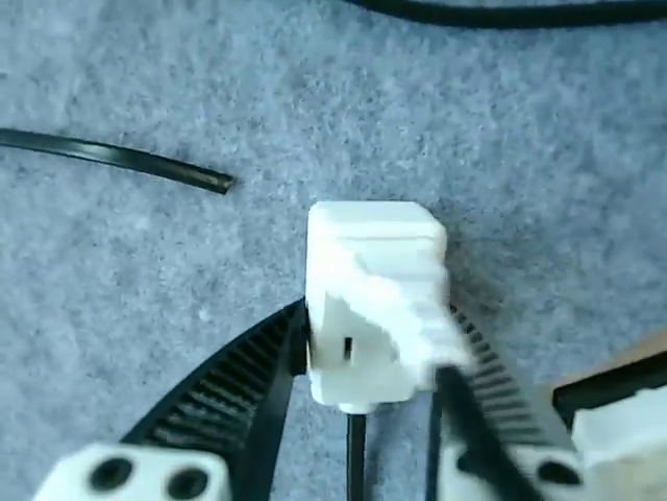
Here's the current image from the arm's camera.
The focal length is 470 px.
The grey carpet near 125,271 — depth (cm)?
Answer: Approximately 12.7 cm.
The surface at 583,395 — depth (cm)?
Answer: Approximately 11.9 cm.
The surface at 583,289 — depth (cm)?
Answer: Approximately 10.9 cm.
The surface at 297,102 — depth (cm)?
Answer: Approximately 10.4 cm.
The surface at 460,273 — depth (cm)?
Answer: Approximately 11.4 cm.
The surface at 173,34 — depth (cm)?
Answer: Approximately 10.3 cm.
distance from the grey carpet near 125,271 to the surface at 173,34 (cm)?
Answer: Approximately 6.2 cm.
